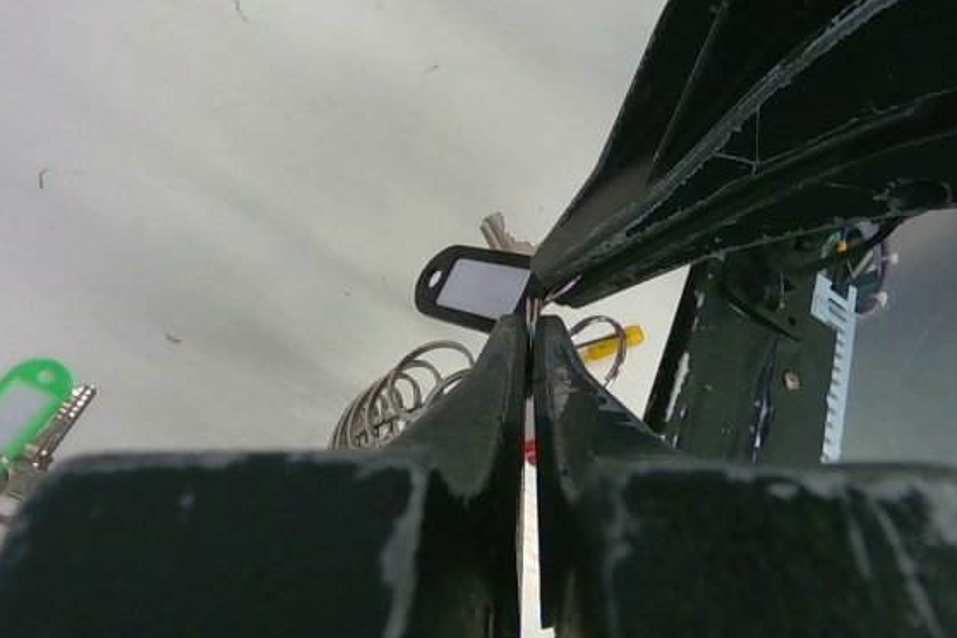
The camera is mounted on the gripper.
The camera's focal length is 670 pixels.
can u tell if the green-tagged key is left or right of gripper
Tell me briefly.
Left.
